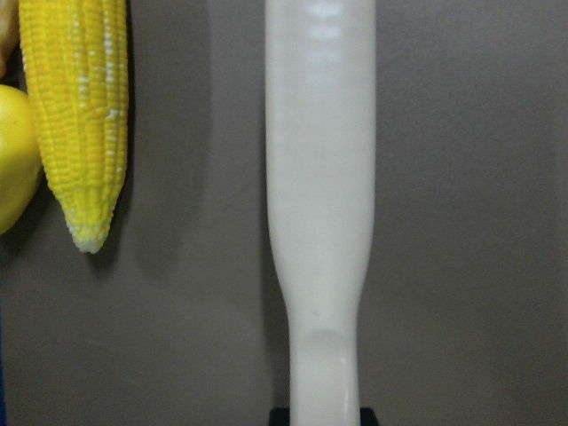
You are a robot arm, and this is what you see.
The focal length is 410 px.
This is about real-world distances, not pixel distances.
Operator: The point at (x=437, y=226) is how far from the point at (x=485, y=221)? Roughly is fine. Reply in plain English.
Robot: Straight-line distance, the point at (x=485, y=221) to the point at (x=437, y=226): 1 in.
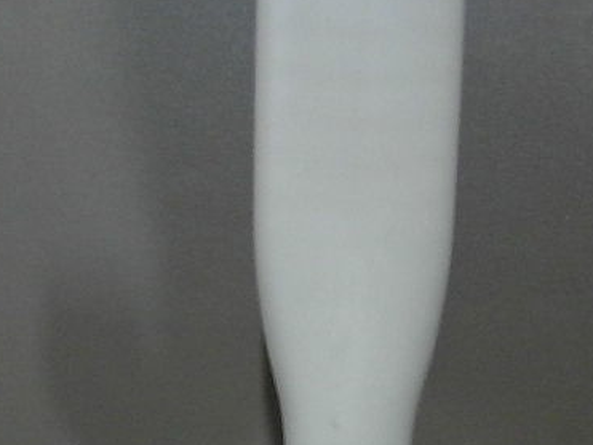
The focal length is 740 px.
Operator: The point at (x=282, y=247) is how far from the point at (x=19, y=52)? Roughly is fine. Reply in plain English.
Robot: Straight-line distance, the point at (x=19, y=52) to the point at (x=282, y=247): 4 in.
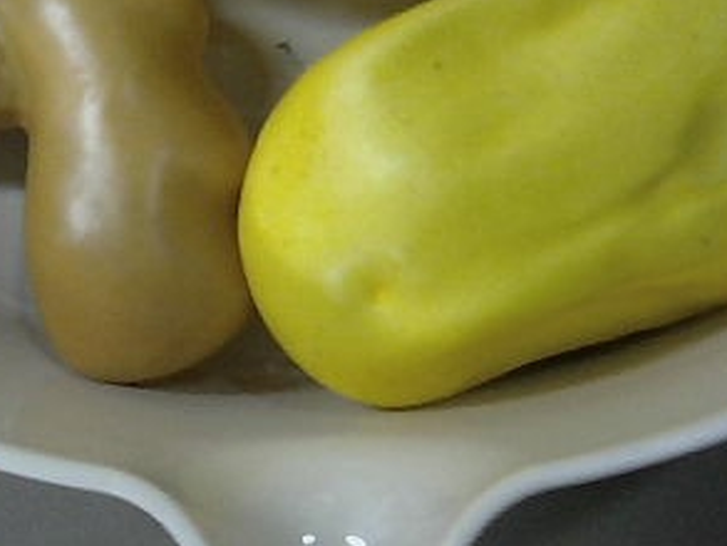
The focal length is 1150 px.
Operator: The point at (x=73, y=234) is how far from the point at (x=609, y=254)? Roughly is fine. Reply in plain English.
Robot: Straight-line distance, the point at (x=609, y=254) to the point at (x=73, y=234): 3 in.
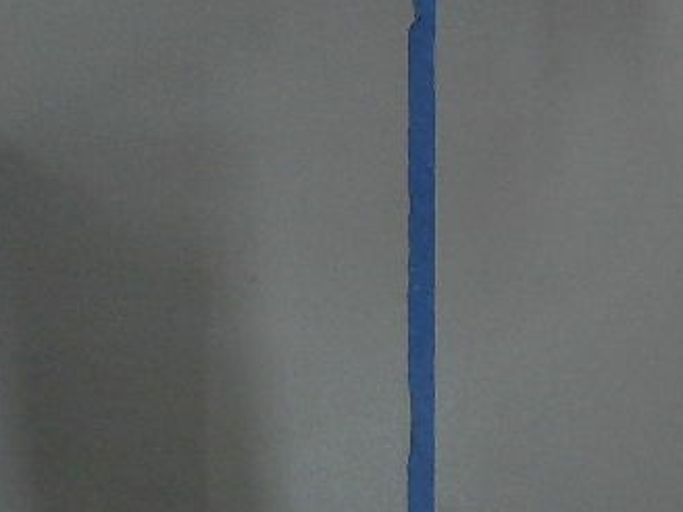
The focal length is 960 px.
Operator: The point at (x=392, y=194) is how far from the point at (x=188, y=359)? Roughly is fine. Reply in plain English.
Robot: Straight-line distance, the point at (x=188, y=359) to the point at (x=392, y=194): 4 in.
